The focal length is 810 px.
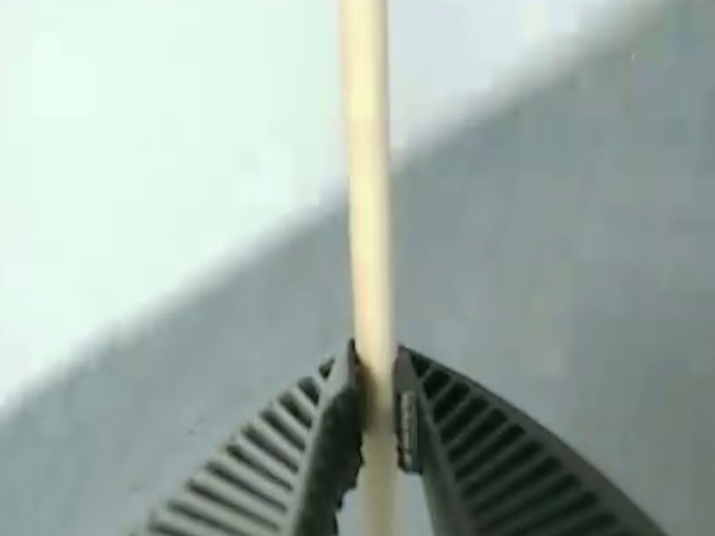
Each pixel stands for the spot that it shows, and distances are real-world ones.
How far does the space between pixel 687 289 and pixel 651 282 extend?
0.016 metres

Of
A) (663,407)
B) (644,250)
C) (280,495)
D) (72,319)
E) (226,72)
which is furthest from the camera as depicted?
(72,319)

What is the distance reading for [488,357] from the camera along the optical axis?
14.34 inches

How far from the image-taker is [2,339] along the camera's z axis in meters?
0.475

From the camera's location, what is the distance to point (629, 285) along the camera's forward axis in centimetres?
35.3

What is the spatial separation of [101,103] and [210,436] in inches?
6.68

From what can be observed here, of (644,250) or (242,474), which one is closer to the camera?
(242,474)

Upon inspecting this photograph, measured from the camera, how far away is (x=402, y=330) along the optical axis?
39.1 centimetres

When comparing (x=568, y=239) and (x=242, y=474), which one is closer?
(x=242, y=474)

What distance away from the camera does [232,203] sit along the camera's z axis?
46.7 centimetres

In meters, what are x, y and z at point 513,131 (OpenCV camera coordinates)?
(0.084, -0.074, 0.429)

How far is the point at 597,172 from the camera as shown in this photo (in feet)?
1.284

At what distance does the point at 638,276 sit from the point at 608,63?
138 mm

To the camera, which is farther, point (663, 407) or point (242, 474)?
point (663, 407)

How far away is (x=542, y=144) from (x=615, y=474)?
0.178 m

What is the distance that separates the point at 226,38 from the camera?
1.320ft

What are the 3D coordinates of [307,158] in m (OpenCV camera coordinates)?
(-0.029, -0.063, 0.466)

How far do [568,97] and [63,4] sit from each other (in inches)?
9.87

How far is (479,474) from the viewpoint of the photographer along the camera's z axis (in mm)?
99

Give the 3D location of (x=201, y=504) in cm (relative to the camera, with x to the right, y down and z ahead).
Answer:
(-1.7, 2.7, 9.5)

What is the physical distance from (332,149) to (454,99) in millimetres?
77

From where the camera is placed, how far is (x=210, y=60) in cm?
40.7

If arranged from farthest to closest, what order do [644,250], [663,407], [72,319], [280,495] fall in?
[72,319]
[644,250]
[663,407]
[280,495]
